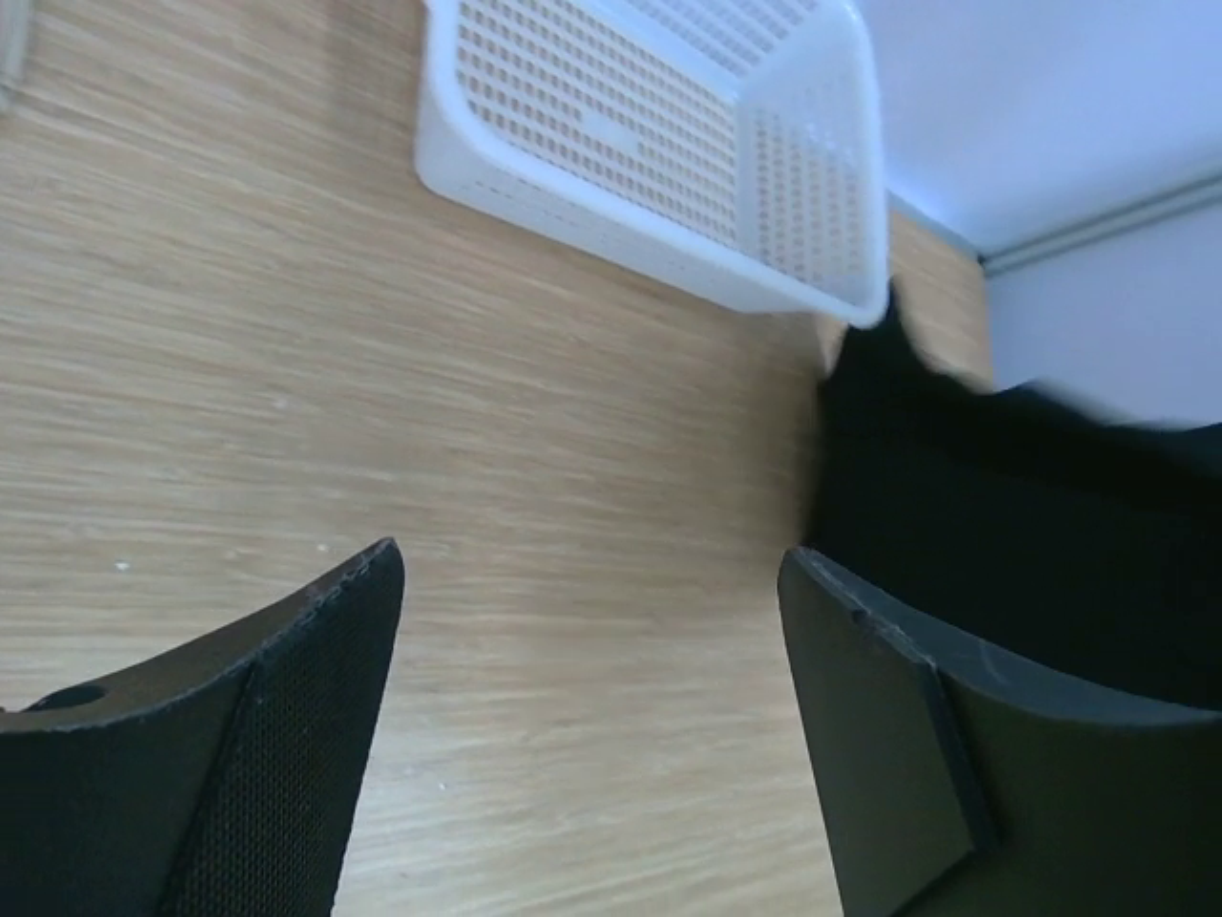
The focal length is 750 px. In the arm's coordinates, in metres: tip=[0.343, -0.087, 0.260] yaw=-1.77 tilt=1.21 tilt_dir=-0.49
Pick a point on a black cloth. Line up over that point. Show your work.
Black cloth: at (1093, 558)
Going straight down, the gripper lands at: (263, 604)
Error right in the picture ≈ 0.376 m
Error up in the picture ≈ 0.028 m
Picture right, in the arm's axes = (cos(yaw), sin(yaw)) = (cos(-1.77), sin(-1.77)) = (-0.198, -0.980)
Picture up, in the arm's axes = (-sin(yaw), cos(yaw)) = (0.980, -0.198)
Move = error right · picture right + error up · picture up = 0.376 · (-0.198, -0.980) + 0.028 · (0.980, -0.198) = (-0.047, -0.374) m
New position = tip + move = (0.343, -0.087) + (-0.047, -0.374) = (0.296, -0.461) m
Distance to move = √((-0.047)² + (-0.374)²) = 0.377 m
Lined up to begin with (within 0.02 m)? 0.377 ≥ 0.02, so no
